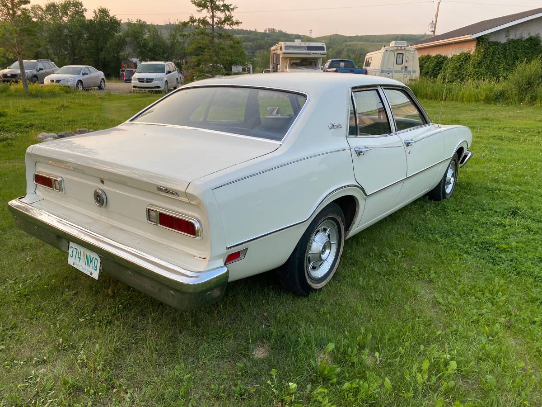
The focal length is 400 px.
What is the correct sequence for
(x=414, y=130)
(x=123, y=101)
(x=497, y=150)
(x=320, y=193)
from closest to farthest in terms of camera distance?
(x=320, y=193) < (x=414, y=130) < (x=497, y=150) < (x=123, y=101)

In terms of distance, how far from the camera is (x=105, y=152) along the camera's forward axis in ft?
8.60

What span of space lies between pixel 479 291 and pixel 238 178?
218 cm

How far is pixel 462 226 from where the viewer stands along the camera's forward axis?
4297mm

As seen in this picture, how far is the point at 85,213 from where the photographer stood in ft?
8.75

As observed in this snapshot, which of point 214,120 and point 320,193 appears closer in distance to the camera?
point 320,193

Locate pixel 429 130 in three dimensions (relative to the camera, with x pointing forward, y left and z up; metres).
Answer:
(4.35, -1.73, 0.79)

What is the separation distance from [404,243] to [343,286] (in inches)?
43.1

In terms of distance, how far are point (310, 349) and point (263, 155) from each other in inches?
47.8

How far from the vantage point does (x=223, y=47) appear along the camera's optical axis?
19.1 metres

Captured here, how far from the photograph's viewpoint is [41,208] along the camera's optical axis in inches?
112

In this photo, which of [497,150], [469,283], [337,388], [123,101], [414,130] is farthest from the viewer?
[123,101]

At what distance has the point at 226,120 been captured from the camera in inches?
131

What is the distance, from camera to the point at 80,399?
6.87 feet

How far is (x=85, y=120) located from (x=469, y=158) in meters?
8.60

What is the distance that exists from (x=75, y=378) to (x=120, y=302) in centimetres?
72

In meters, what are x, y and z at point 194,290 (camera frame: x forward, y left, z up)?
(2.03, 0.39, -0.44)

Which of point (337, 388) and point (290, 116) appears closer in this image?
point (337, 388)

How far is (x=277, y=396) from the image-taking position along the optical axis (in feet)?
7.00

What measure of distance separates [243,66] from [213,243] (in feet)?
75.1

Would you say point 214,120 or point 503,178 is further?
point 503,178

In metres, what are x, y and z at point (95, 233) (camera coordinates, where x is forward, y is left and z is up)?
(2.47, 1.09, -0.19)

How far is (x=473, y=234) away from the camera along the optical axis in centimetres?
409
